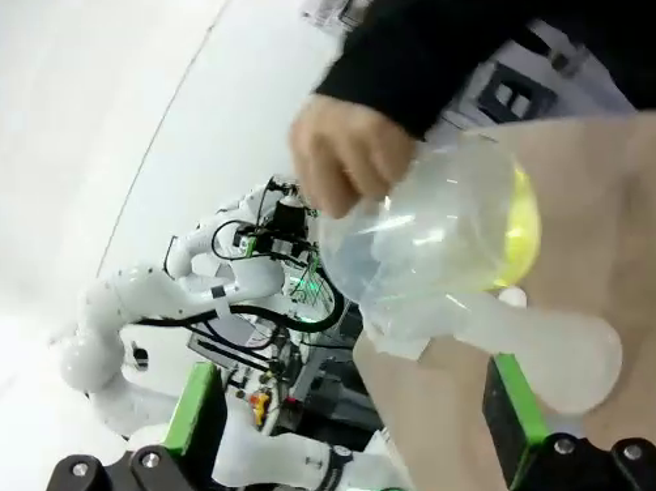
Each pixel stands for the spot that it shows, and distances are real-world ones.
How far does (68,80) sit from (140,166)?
1104 mm

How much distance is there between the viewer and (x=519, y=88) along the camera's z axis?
7.582 feet

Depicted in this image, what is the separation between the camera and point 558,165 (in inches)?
24.87

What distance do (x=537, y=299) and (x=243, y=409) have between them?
657mm

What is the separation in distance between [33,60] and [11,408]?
303.2cm

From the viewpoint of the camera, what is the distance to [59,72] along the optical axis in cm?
370.7

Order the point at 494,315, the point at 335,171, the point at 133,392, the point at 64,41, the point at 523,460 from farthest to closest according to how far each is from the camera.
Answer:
the point at 64,41, the point at 133,392, the point at 494,315, the point at 335,171, the point at 523,460

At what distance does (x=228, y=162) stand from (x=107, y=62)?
1.534 m

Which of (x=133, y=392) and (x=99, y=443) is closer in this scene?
(x=133, y=392)

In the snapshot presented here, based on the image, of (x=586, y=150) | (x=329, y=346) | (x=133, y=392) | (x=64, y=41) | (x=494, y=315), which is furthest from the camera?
(x=64, y=41)

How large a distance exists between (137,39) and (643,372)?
4.566m

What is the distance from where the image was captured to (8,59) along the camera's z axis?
3.448 meters

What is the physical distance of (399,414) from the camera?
0.764 m

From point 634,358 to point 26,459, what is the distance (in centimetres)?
348.3

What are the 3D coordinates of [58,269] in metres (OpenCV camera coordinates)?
(-2.709, 0.246, 4.235)

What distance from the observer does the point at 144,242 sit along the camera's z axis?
4.502 meters

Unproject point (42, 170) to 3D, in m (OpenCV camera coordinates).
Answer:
(-2.713, -0.707, 3.907)

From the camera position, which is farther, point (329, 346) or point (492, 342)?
point (329, 346)

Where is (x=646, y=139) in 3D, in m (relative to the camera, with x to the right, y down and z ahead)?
(0.382, -0.128, 0.471)

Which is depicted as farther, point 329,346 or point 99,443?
point 99,443

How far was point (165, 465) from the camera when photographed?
92 mm

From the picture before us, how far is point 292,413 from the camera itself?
2155 millimetres

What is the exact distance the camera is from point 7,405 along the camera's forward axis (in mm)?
2821
